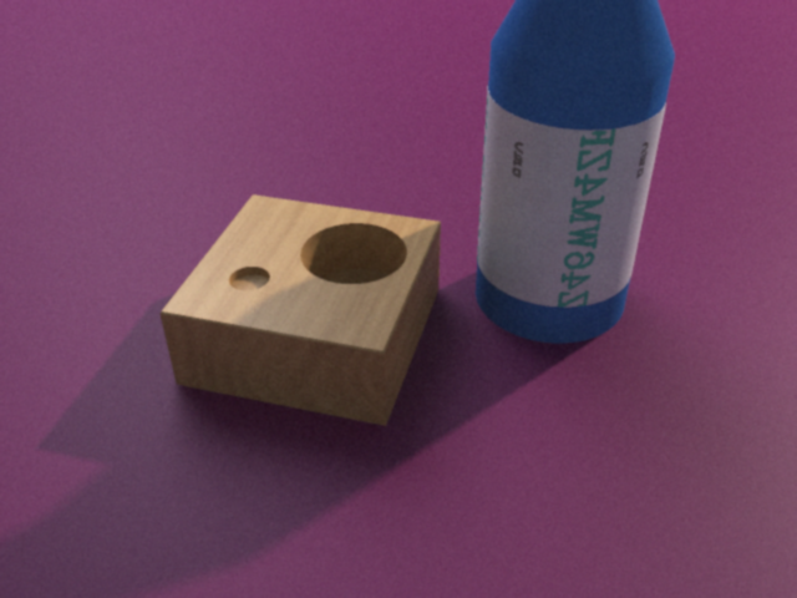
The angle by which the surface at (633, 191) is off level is 90 deg.
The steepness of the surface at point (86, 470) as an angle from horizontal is 0 deg.
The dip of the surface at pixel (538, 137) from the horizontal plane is 90 deg.
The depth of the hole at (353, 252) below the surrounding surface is 19 mm.
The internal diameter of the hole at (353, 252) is 33 mm.
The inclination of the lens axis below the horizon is 38 deg.
